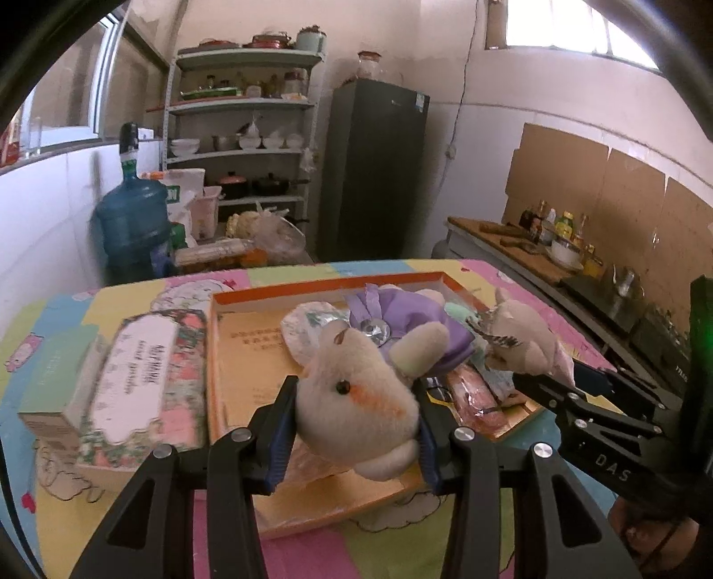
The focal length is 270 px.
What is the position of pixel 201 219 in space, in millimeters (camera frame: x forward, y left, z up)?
(1082, 711, 430)

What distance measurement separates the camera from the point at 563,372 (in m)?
0.14

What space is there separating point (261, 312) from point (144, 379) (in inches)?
6.38

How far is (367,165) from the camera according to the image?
160.6 cm

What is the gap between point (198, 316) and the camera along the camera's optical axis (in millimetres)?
194

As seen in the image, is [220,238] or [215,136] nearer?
[220,238]

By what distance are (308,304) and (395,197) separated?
1.77 m

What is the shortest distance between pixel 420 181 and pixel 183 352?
217.2 centimetres

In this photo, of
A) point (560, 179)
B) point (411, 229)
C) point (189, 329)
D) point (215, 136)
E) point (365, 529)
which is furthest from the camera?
point (411, 229)

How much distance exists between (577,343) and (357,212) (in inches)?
65.74

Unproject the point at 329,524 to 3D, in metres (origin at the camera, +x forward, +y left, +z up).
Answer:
(0.127, 0.014, -0.127)

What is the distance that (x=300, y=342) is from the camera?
8.94 inches

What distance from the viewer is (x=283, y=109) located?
1.52 m

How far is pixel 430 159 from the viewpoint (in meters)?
1.80

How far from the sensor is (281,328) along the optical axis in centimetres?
24.5

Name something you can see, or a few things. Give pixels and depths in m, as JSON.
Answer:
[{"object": "floral box", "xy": [143, 379], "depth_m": 0.126}, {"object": "purple dress", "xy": [434, 324], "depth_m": 0.105}]

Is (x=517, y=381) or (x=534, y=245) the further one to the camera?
(x=534, y=245)

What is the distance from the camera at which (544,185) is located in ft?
3.48
